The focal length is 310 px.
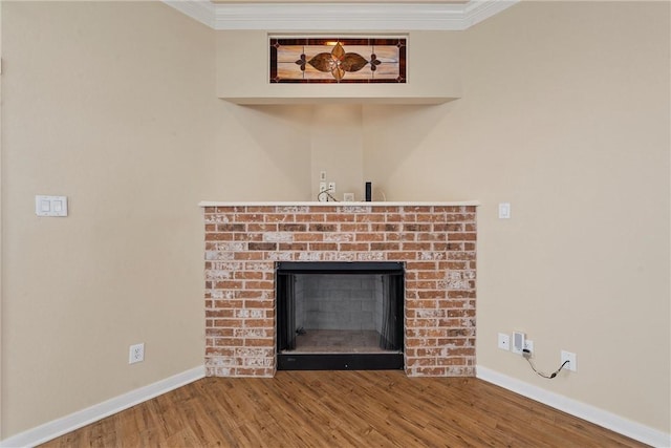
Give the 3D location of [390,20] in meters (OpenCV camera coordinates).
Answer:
(0.40, -1.49, 2.29)

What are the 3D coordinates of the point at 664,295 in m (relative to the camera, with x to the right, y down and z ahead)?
(1.65, 0.36, 1.57)

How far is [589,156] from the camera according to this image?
178cm

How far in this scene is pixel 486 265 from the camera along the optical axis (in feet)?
7.36

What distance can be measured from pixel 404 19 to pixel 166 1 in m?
1.64

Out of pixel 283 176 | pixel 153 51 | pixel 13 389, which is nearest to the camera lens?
pixel 13 389

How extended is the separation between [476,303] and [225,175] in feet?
6.95

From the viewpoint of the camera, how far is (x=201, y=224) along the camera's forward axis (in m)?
2.28

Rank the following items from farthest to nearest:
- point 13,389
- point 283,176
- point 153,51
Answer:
point 283,176, point 153,51, point 13,389

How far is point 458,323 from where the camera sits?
2.27m

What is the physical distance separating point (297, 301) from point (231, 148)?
51.8 inches

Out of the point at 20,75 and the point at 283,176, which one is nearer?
the point at 20,75

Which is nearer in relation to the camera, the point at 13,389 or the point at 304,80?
the point at 13,389

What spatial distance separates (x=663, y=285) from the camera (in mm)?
1570

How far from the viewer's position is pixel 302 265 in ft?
7.59

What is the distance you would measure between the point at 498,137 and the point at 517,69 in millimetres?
442

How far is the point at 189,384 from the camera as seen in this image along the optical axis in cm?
217

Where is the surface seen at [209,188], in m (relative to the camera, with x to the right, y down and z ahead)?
(-0.95, -0.27, 2.34)

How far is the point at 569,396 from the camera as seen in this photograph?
6.09ft

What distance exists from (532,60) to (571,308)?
1.57 m

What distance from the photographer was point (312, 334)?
254 cm

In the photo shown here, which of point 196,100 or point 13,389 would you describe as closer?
point 13,389

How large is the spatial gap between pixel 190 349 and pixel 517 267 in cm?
234
